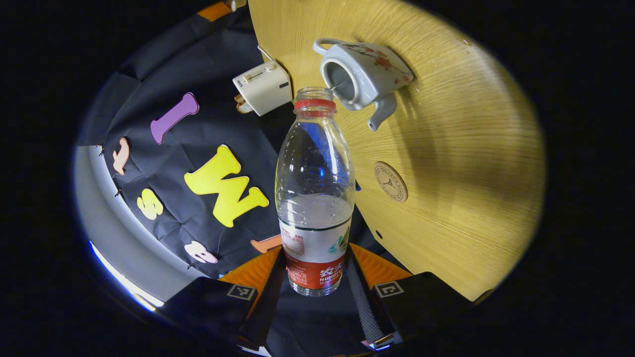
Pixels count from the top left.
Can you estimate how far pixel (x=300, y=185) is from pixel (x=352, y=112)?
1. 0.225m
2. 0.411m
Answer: 1.
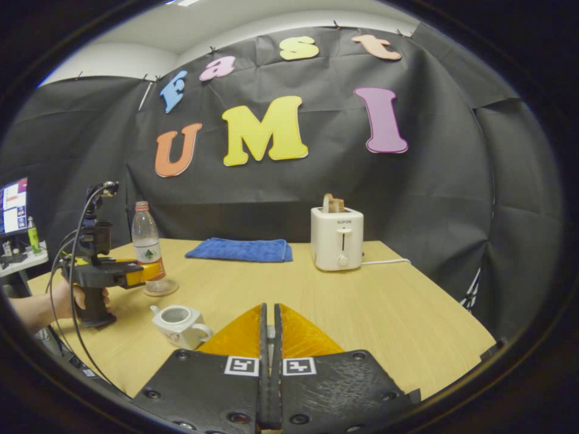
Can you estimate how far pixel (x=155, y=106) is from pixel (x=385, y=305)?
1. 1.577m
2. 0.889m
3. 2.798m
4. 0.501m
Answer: 1.
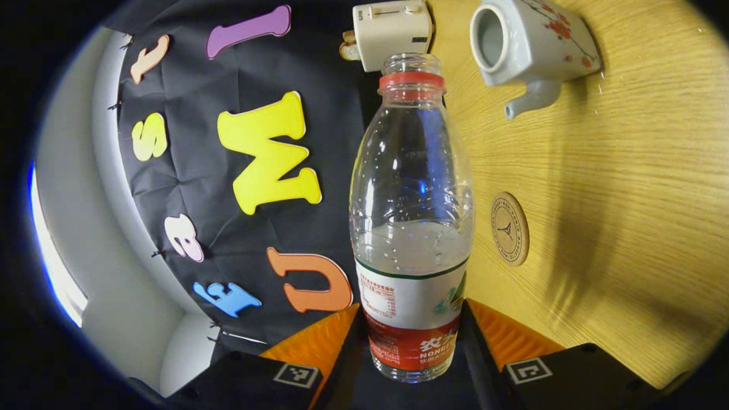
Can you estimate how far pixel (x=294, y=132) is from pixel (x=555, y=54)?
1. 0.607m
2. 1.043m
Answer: 1.
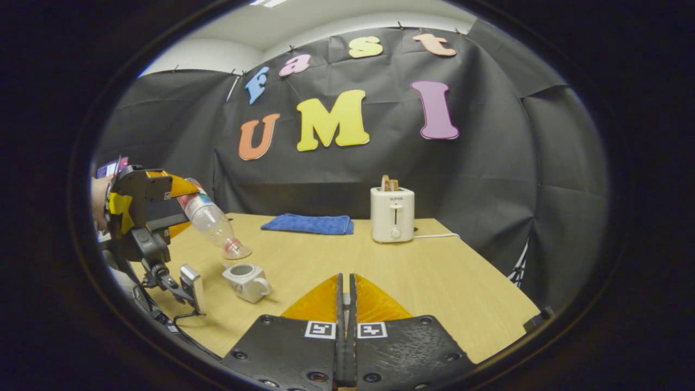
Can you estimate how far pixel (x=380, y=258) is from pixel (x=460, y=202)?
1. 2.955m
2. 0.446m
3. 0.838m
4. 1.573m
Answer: 2.
